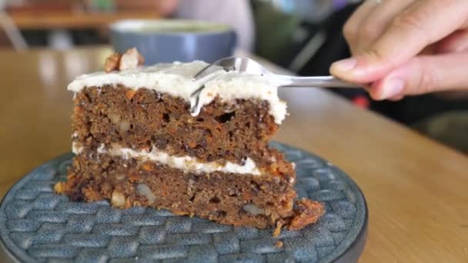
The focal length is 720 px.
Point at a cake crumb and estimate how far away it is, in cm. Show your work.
Position in the image: (305, 214)
Edges: (288, 228), (320, 203)
Apparent span = √((320 − 288)² + (228 − 203)²) = 41 px
Real span ≈ 1.8 cm
Distance from the camera = focal length × real span ÷ apparent span = 720 × 1.8 ÷ 41 = 31.6 cm
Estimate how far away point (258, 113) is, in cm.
31.3
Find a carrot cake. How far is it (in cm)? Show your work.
Position in the image: (184, 144)
Edges: (73, 111), (322, 206)
Apparent span = √((322 − 73)² + (206 − 111)²) = 267 px
Real span ≈ 12.2 cm
Distance from the camera = focal length × real span ÷ apparent span = 720 × 12.2 ÷ 267 = 32.9 cm
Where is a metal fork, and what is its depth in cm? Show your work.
Position in the image: (258, 71)
Edges: (193, 77), (358, 86)
Apparent span = √((358 − 193)² + (86 − 77)²) = 165 px
Real span ≈ 7.6 cm
Distance from the camera = focal length × real span ÷ apparent span = 720 × 7.6 ÷ 165 = 33.2 cm
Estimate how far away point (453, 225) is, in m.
0.331
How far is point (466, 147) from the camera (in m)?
0.470
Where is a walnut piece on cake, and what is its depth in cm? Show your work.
Position in the image: (124, 61)
Edges: (104, 65), (142, 56)
Apparent span = √((142 − 104)² + (65 − 56)²) = 39 px
Real span ≈ 1.9 cm
Distance from the camera = focal length × real span ÷ apparent span = 720 × 1.9 ÷ 39 = 35.1 cm
